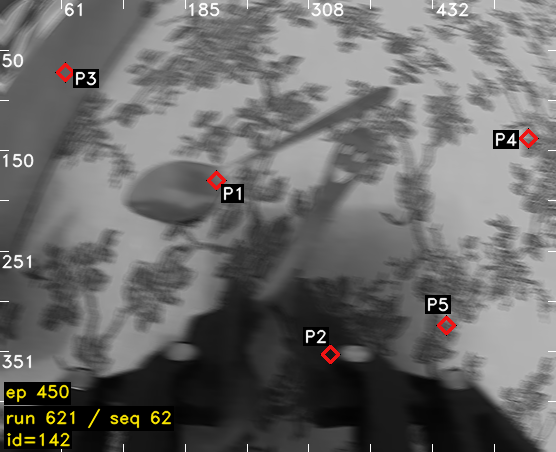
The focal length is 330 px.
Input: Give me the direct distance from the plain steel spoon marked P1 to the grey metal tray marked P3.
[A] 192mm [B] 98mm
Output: B
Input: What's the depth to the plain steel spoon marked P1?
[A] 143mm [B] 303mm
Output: A
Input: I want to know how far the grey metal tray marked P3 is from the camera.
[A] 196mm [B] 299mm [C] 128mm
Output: C
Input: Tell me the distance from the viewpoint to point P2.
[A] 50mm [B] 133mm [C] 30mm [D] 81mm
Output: D
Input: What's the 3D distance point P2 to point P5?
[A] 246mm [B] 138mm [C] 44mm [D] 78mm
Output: D
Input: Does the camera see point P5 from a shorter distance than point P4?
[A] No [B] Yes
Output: B
